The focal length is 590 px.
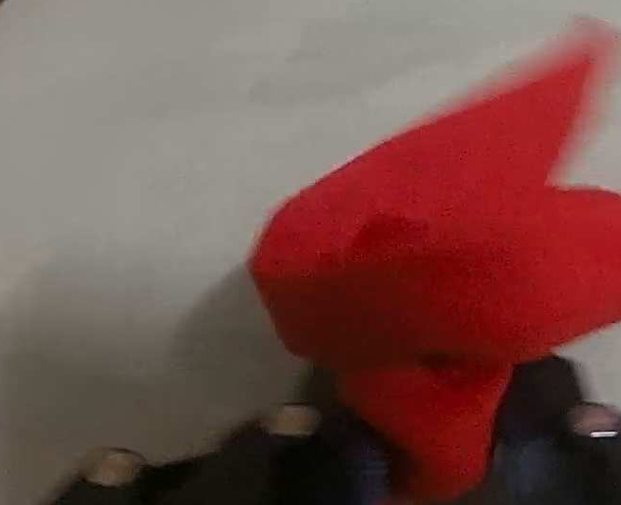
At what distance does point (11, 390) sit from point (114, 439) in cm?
3.3

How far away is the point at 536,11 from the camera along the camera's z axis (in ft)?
0.624

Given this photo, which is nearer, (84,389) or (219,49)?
(84,389)

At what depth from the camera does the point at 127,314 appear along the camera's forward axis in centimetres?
14.1

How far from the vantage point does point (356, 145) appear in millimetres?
162

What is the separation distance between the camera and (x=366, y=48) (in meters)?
0.185

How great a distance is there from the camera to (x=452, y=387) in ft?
0.281

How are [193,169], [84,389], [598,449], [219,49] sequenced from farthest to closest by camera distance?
[219,49] > [193,169] > [84,389] > [598,449]

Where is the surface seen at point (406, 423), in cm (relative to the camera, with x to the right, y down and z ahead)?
(1.4, 2.6, 8.6)

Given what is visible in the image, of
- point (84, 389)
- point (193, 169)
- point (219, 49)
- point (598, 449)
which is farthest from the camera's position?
point (219, 49)

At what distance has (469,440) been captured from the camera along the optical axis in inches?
3.32

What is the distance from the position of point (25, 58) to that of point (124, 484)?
0.608ft

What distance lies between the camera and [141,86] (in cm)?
18.6

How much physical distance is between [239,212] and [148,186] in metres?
0.030

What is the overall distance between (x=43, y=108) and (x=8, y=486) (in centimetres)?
12.4

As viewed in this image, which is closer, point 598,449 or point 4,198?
point 598,449

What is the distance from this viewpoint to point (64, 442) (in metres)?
0.125

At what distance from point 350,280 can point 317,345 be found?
0.61 inches

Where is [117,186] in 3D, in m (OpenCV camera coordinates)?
(-0.057, -0.017, 0.164)

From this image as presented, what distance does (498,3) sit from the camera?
194 mm

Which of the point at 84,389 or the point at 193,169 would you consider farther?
the point at 193,169

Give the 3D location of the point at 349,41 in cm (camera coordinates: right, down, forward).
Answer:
(1.2, -7.0, 18.8)
